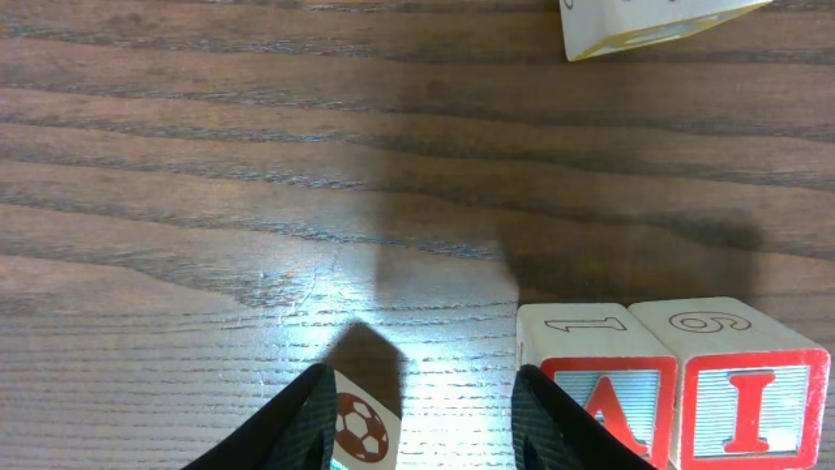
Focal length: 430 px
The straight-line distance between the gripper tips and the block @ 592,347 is 1.6 inches.
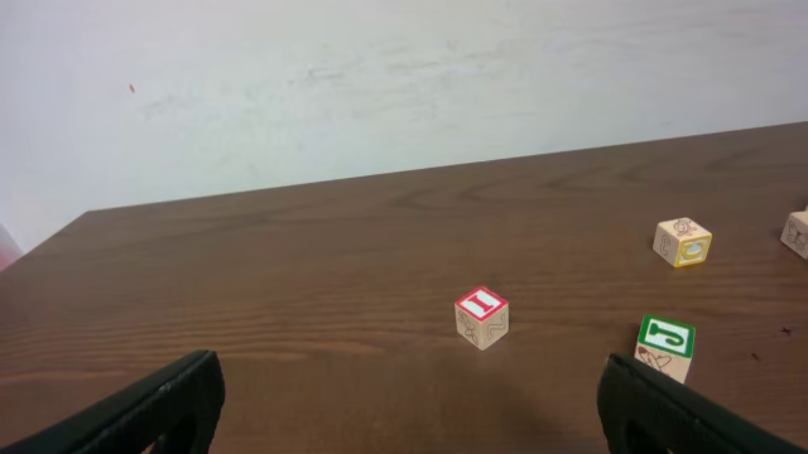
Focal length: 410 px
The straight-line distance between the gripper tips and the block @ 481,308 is 8.6 inches.
